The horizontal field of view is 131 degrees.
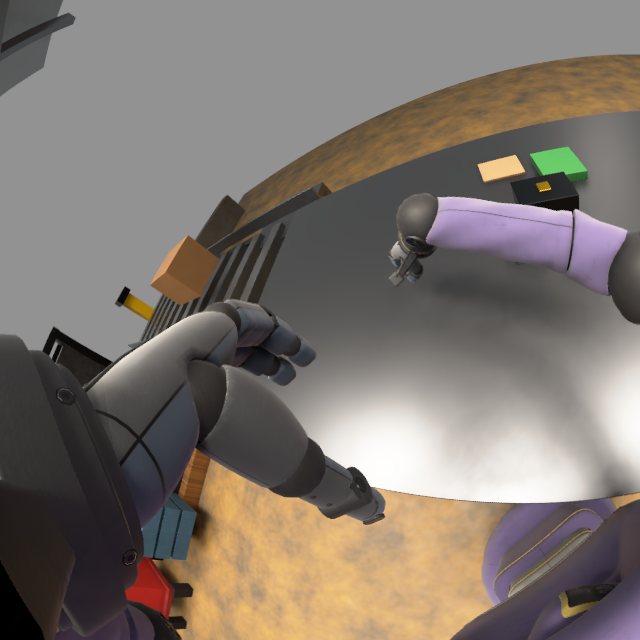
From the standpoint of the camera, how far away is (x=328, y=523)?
122.0cm

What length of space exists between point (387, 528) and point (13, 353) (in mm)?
1458

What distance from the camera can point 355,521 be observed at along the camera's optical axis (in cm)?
114.9

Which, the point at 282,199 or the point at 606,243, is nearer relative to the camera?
the point at 606,243

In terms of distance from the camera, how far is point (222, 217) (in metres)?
4.739

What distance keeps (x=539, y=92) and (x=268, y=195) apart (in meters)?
4.603

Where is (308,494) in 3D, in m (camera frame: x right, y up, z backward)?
(-0.004, -0.059, -0.082)

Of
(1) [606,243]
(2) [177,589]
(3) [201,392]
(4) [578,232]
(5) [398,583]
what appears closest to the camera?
(3) [201,392]

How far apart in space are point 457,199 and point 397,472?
43.5 cm

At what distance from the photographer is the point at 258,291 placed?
1.313m

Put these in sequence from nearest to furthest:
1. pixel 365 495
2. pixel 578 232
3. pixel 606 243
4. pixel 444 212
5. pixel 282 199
pixel 365 495 → pixel 606 243 → pixel 578 232 → pixel 444 212 → pixel 282 199

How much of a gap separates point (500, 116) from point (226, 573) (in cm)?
473.9

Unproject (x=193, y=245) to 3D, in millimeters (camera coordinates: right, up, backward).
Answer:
(-697, 410, -1397)

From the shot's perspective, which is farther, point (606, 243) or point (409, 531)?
point (409, 531)

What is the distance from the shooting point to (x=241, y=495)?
65.57 inches

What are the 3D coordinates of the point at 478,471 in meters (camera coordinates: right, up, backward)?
(0.247, -0.237, -0.344)

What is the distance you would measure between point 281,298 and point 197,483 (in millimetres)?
1963

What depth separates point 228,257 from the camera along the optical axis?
1847 mm

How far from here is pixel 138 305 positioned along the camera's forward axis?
2627 millimetres

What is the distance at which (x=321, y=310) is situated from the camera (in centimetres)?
77.3

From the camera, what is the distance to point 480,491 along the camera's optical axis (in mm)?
324

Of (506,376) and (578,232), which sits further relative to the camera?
(506,376)

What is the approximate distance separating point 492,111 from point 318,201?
2.756 metres
